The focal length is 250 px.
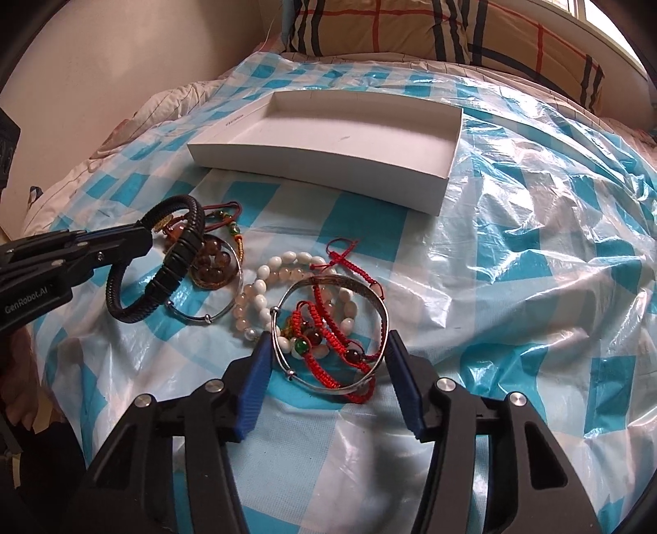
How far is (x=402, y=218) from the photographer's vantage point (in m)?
0.182

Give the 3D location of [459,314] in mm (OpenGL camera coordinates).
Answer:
(73, -22, -129)

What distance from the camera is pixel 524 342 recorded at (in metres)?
0.107

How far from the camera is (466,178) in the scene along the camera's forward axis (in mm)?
196

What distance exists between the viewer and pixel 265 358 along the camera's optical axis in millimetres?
103

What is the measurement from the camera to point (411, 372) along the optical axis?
0.280 feet

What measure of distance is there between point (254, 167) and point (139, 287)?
152mm

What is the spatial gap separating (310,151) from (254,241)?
0.270 feet

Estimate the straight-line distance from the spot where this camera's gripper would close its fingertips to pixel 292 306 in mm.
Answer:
33

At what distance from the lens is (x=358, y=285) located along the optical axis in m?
0.142

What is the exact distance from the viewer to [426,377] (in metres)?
0.083

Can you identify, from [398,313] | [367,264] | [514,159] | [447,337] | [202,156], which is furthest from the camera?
[202,156]

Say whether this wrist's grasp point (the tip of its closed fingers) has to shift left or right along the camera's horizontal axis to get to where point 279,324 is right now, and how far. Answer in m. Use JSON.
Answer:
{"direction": "left", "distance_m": 0.030}

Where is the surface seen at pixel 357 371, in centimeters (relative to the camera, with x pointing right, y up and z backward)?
(1.4, -4.8, -12.0)

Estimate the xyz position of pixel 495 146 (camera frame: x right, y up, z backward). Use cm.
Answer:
(19.4, 15.2, -22.1)

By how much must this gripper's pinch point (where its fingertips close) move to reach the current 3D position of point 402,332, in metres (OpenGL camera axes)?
(0.039, 0.006, -0.003)

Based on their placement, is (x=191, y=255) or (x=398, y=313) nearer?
(x=191, y=255)

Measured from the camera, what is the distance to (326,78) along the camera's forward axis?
499 mm

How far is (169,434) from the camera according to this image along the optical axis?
61 millimetres

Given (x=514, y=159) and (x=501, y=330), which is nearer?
(x=501, y=330)

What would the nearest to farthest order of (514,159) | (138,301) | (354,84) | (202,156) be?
(138,301) < (514,159) < (202,156) < (354,84)

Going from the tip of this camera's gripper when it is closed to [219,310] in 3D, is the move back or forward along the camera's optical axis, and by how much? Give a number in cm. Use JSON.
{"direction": "forward", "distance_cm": 2.3}

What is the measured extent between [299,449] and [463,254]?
15.3cm

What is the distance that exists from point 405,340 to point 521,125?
38.9 cm

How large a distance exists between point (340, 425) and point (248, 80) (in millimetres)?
800

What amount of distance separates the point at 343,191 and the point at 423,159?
0.312 ft

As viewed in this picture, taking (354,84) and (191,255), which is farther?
(354,84)
